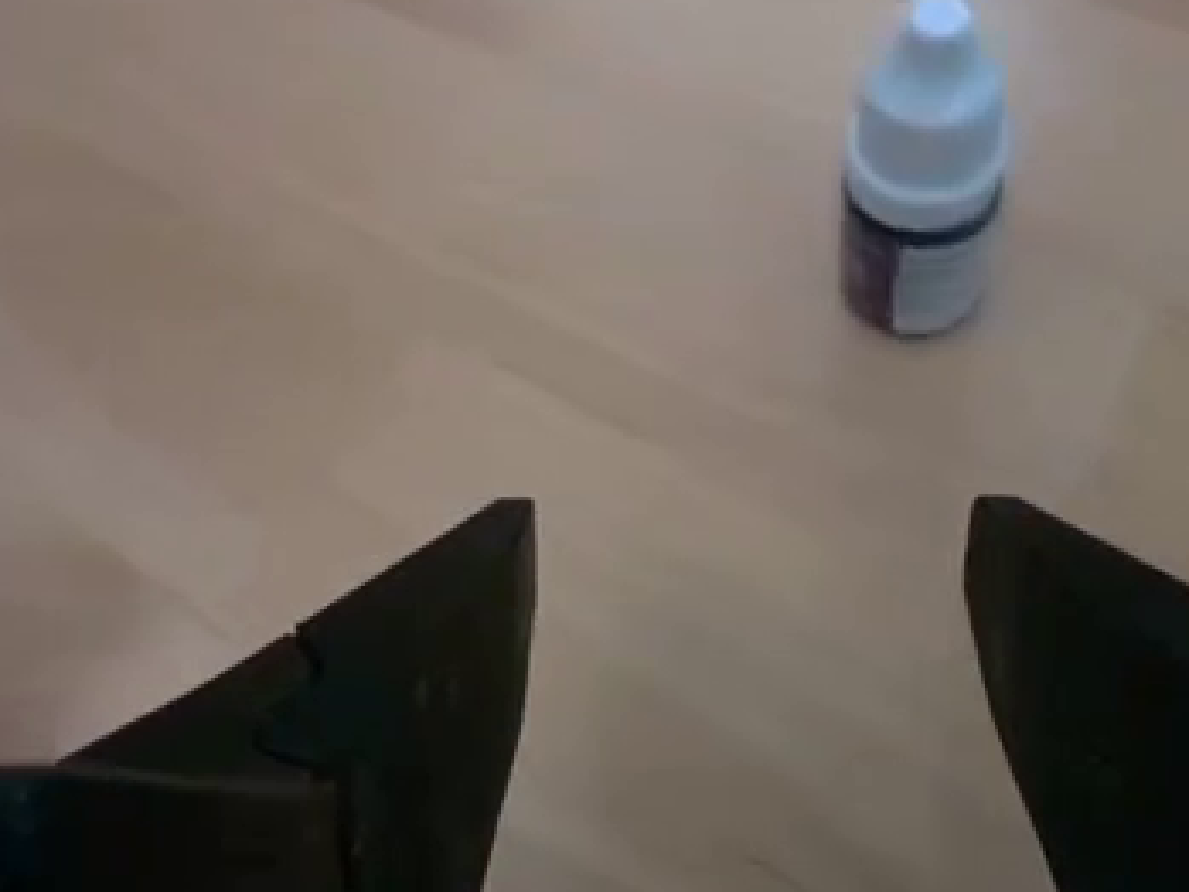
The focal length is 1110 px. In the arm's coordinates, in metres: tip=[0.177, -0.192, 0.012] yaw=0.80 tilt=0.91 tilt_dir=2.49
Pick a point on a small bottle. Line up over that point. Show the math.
Small bottle: pixel (931, 120)
Going straight down, the gripper lands at: (782, 623)
Error right in the picture ~ 0.020 m
Error up in the picture ~ 0.039 m
Picture right, in the arm's axes = (cos(yaw), sin(yaw)) = (cos(0.80), sin(0.80)) = (0.697, 0.717)
Picture up, in the arm's axes = (-sin(yaw), cos(yaw)) = (-0.717, 0.697)
Move = error right * picture right + error up * picture up = 0.020 * (0.697, 0.717) + 0.039 * (-0.717, 0.697) = (-0.014, 0.042) m
Goal = tip + move = (0.177, -0.192) + (-0.014, 0.042) = (0.163, -0.150) m
Length of the move = sqrt((-0.014)**2 + 0.042**2) = 0.044 m
Lined up to begin with (within 0.02 m)? 0.044 >= 0.02, so no
